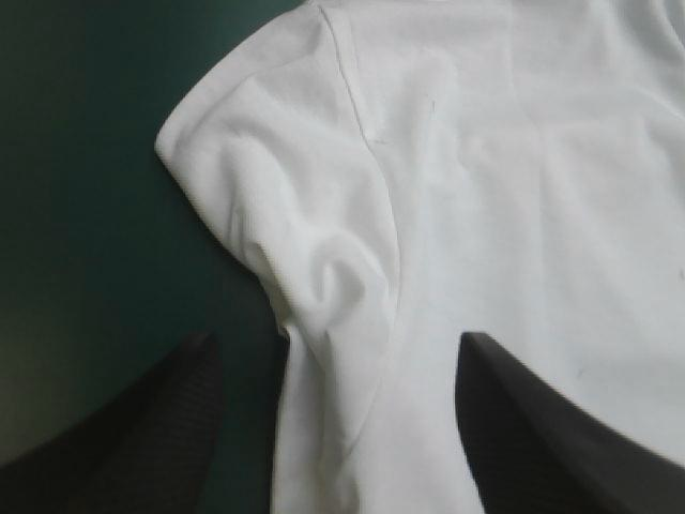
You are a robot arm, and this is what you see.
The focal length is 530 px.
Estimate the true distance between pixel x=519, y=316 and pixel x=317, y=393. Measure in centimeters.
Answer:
They're about 10.2 centimeters apart.
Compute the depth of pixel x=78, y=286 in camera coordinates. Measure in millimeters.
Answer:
The camera is 212 millimeters from pixel x=78, y=286.
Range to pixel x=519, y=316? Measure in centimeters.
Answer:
I'd say 24.4 centimeters.
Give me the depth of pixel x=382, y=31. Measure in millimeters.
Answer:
Roughly 252 millimeters from the viewpoint.
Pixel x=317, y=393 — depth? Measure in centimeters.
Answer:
Around 20.5 centimeters.
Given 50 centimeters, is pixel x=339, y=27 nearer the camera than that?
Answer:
Yes
